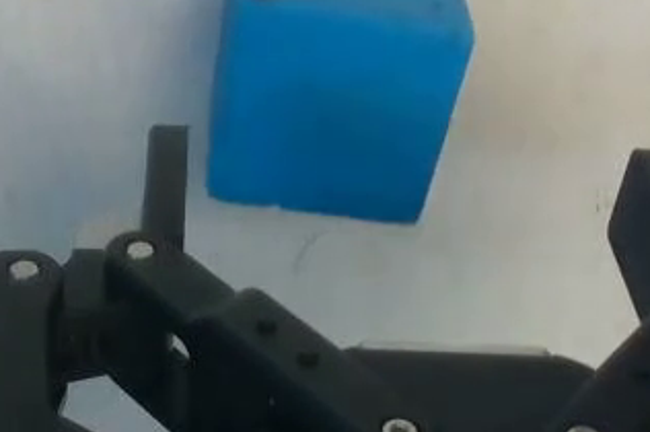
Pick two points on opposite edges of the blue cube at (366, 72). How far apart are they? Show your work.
Actual span ≈ 5.2 cm
Opposite edges: (218, 53), (458, 85)
Span in the image = sqrt((458 - 218)^2 + (85 - 53)^2) = 242 px
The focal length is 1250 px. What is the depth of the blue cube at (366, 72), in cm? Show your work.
Depth = focal length * actual span / span in the image = 1250 * 5.2 / 242 = 26.9 cm
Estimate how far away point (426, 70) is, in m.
0.264
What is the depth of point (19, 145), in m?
0.331
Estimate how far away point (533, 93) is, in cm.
32.3
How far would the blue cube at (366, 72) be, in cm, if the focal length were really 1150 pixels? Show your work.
Depth = focal length * actual span / span in the image = 1150 * 5.2 / 242 = 24.7 cm
